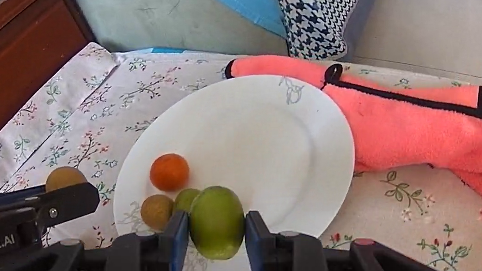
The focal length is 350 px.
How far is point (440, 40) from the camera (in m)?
0.799
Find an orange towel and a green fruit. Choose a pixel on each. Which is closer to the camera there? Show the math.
Orange towel: at (449, 128), depth: about 19.8 cm
Green fruit: at (218, 218), depth: about 13.7 cm
Comparison: 13.7 < 19.8
Answer: green fruit
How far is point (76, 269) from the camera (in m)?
0.078
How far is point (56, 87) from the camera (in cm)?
46.2
